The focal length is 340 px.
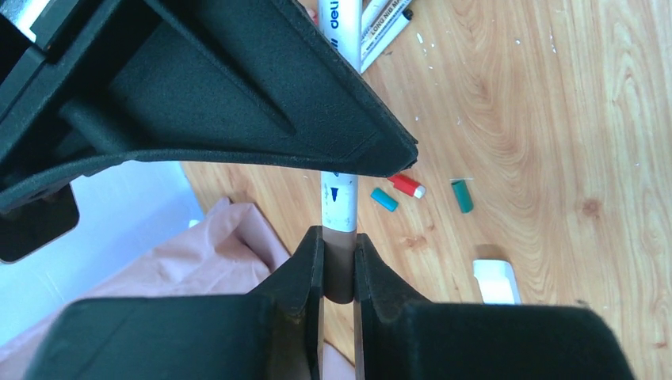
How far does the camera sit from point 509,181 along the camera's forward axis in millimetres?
298

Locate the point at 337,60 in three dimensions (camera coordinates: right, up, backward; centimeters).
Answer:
(-0.1, 3.5, -9.0)

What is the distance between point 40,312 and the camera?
0.489 m

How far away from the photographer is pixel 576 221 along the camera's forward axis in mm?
280

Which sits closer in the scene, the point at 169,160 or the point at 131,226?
the point at 169,160

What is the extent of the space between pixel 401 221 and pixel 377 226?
1.34 inches

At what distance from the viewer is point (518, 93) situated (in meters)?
0.268

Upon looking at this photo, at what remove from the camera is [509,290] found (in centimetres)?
31.7

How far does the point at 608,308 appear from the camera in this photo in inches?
11.50

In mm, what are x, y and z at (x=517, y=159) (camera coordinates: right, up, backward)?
(148, 29, -287)

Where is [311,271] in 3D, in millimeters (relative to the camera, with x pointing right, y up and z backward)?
(-9, -22, -95)

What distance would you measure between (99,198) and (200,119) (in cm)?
58.0

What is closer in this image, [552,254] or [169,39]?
[169,39]

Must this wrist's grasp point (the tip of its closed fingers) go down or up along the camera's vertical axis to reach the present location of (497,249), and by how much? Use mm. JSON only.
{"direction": "down", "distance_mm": 36}

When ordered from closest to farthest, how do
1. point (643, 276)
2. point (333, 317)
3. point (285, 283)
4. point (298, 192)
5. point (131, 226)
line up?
point (285, 283)
point (643, 276)
point (298, 192)
point (333, 317)
point (131, 226)

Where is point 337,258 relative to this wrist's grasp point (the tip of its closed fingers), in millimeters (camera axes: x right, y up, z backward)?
(-1, -4, 32)

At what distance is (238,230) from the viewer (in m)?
0.522

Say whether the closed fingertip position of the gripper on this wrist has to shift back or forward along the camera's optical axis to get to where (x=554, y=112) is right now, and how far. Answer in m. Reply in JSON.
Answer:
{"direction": "forward", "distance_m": 0.110}

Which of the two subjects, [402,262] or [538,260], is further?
[402,262]

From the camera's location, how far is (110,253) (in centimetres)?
55.9

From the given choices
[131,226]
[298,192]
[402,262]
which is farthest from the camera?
[131,226]

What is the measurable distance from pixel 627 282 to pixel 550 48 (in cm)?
19.8

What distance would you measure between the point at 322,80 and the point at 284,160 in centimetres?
2.6

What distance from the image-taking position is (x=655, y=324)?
0.906ft

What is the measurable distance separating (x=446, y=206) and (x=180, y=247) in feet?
1.114

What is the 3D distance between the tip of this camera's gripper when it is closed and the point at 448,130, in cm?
20.5

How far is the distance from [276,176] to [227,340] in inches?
17.80
